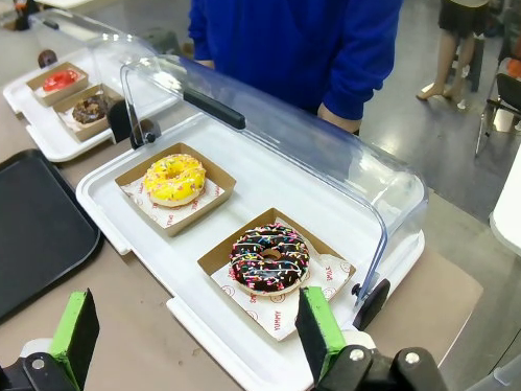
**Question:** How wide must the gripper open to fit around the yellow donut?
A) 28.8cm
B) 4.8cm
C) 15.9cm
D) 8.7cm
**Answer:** D) 8.7cm

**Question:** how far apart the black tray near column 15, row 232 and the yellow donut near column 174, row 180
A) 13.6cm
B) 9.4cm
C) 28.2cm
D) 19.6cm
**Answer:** C) 28.2cm

